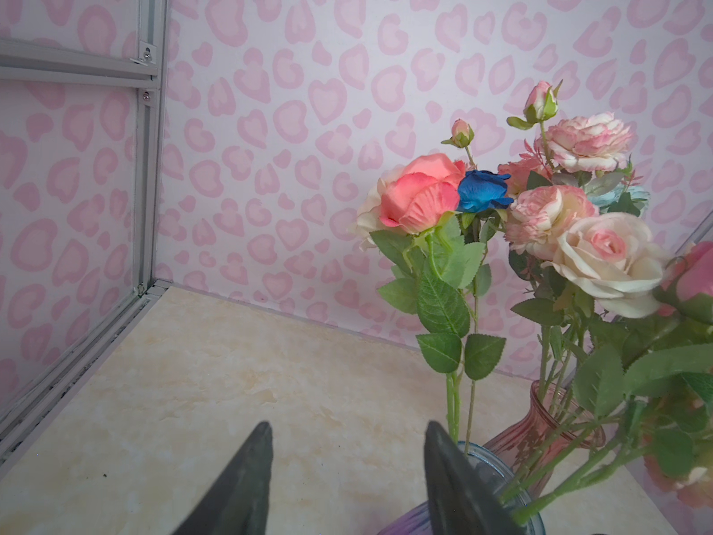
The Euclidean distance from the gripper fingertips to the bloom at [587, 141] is 11.7 inches.
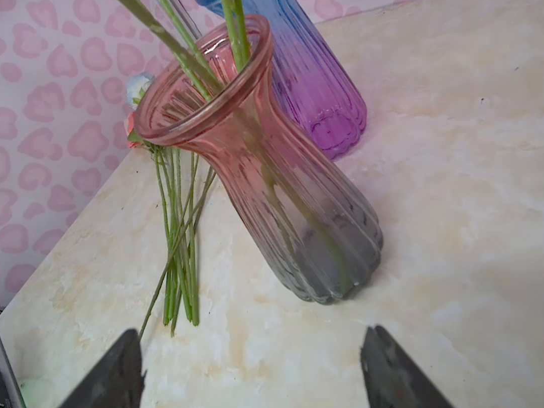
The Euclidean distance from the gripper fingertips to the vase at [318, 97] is 11.9 inches.
